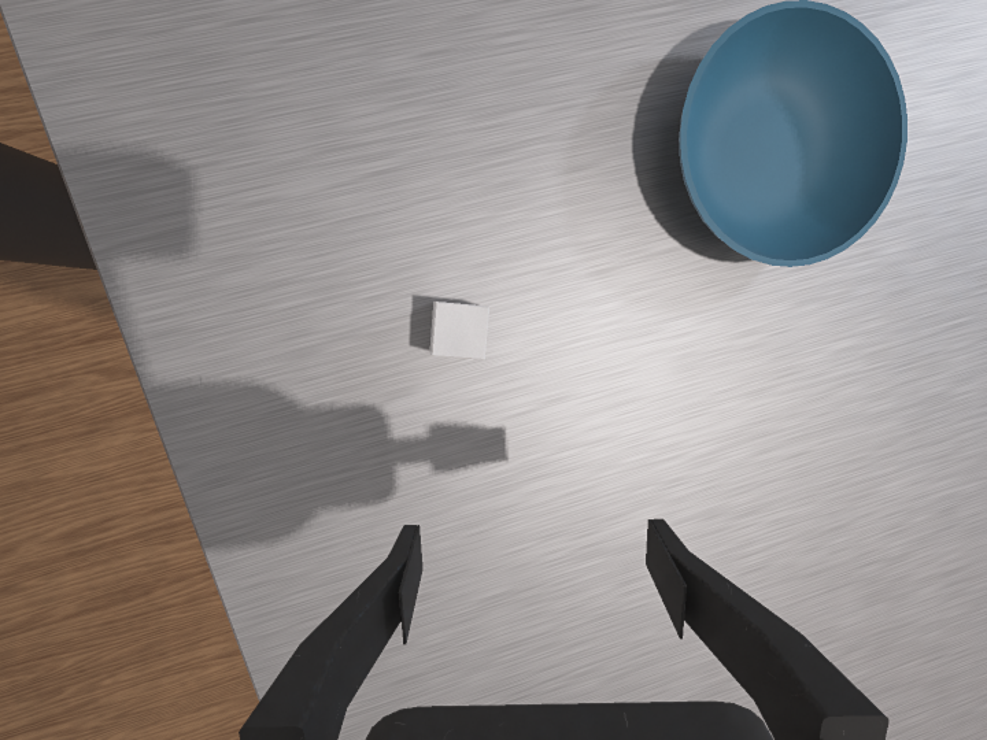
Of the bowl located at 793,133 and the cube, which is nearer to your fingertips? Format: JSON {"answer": "cube"}
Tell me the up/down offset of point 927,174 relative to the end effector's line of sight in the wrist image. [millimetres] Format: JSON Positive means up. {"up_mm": 136}
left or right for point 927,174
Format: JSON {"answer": "right"}
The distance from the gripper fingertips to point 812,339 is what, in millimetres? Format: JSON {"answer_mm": 206}
